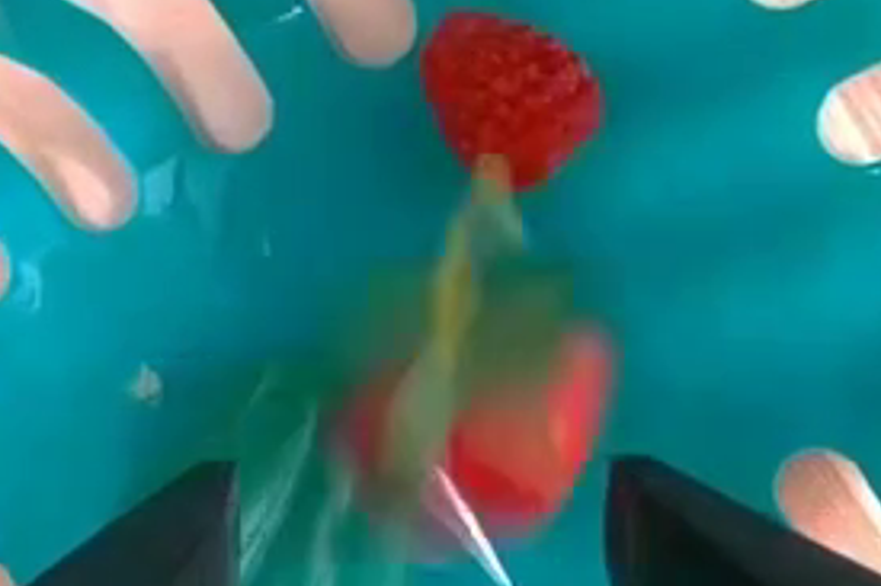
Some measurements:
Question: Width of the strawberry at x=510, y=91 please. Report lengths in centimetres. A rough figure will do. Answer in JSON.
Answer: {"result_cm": 3}

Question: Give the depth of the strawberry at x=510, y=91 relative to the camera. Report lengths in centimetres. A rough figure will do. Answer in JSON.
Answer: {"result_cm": 15}

